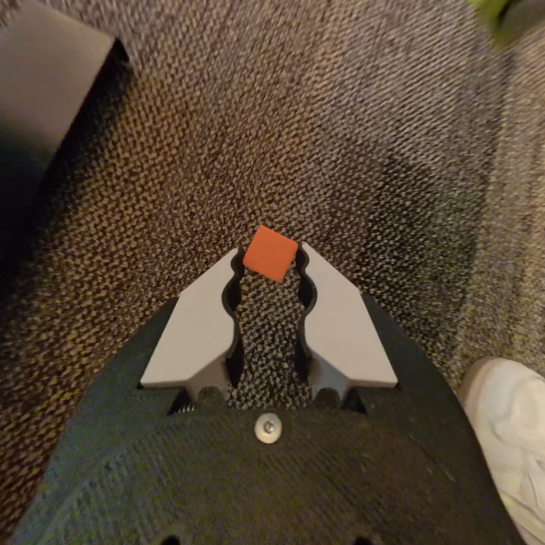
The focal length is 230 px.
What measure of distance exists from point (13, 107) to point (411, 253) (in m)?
0.400

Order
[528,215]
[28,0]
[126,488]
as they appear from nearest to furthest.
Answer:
1. [126,488]
2. [28,0]
3. [528,215]

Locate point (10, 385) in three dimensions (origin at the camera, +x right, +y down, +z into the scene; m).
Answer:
(-0.222, 0.096, 0.194)

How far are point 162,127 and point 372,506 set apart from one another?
0.302 meters

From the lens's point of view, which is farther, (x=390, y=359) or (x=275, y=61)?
(x=275, y=61)

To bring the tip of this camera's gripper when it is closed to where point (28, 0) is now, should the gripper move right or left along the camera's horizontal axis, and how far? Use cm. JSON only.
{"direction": "left", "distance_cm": 21.2}

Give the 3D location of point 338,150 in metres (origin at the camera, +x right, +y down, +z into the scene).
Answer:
(0.076, -0.141, 0.264)

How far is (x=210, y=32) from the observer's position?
25.2 cm

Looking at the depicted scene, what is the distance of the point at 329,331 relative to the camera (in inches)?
3.09

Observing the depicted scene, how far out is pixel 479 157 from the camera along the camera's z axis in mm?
295

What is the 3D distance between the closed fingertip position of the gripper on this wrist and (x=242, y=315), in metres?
0.102

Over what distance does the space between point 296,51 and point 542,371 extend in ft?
1.587

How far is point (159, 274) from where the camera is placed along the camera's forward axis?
0.727 feet

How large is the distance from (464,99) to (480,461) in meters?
0.421

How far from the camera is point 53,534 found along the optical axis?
0.125 feet

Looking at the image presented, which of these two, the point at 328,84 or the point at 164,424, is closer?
the point at 164,424

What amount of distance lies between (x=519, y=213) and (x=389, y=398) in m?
0.388

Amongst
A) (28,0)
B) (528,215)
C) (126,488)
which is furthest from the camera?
(528,215)

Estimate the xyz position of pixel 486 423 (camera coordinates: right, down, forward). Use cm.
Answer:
(21.4, 15.1, 22.8)

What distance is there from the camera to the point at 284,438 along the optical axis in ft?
0.161

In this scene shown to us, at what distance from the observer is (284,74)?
0.860 feet

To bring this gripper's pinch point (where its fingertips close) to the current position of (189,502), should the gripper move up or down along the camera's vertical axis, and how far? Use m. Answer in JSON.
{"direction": "down", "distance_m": 0.055}

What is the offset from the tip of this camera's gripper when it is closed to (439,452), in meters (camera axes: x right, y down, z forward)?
(0.037, 0.054, -0.103)

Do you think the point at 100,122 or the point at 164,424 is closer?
the point at 164,424

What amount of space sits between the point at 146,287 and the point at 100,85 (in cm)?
20.8

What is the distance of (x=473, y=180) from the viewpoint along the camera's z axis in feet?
0.951

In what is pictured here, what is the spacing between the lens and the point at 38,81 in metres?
0.193
